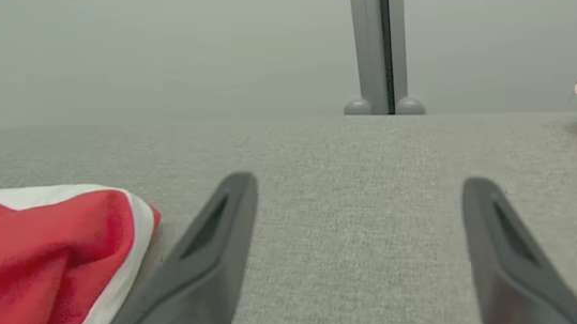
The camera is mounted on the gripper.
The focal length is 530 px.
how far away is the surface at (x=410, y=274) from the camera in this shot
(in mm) about 235 mm
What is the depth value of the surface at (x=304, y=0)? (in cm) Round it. about 66 cm
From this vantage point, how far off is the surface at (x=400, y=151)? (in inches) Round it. about 13 in
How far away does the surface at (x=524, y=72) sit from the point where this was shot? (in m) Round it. about 0.62 m
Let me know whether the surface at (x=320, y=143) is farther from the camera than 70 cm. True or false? false
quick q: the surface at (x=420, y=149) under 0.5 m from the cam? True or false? true
